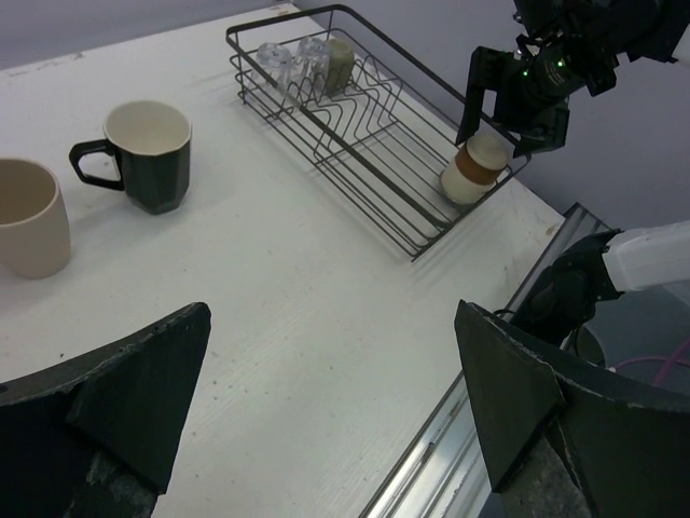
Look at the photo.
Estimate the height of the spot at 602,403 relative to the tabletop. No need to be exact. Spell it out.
thirty-eight centimetres
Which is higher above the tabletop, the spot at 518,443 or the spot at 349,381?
the spot at 518,443
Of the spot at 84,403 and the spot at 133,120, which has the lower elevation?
the spot at 133,120
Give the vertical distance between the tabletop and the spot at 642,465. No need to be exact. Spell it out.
thirty-nine centimetres
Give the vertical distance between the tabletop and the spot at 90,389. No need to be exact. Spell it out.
thirty-five centimetres
